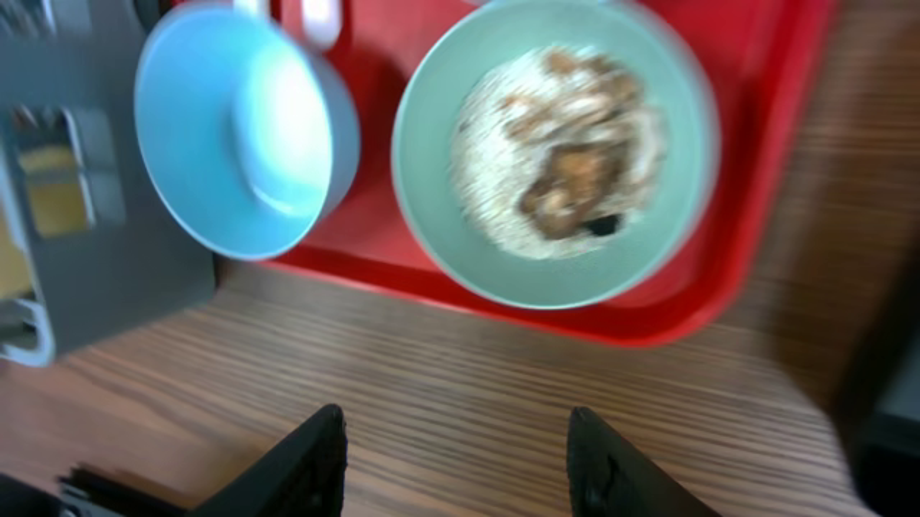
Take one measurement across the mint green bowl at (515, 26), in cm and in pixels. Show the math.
Real size ≈ 12.2 cm
Edge pixels: (393, 154), (718, 154)
Size in the image = 718 − 393 = 325 px
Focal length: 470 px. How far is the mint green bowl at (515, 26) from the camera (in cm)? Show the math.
Distance = focal length × real size / size in the image = 470 × 12.2 / 325 = 17.6 cm
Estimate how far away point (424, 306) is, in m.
0.272
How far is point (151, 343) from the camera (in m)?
0.367
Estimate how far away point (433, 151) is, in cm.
21.3
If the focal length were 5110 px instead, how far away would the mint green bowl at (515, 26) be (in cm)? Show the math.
Distance = focal length × real size / size in the image = 5110 × 12.2 / 325 = 191.8 cm
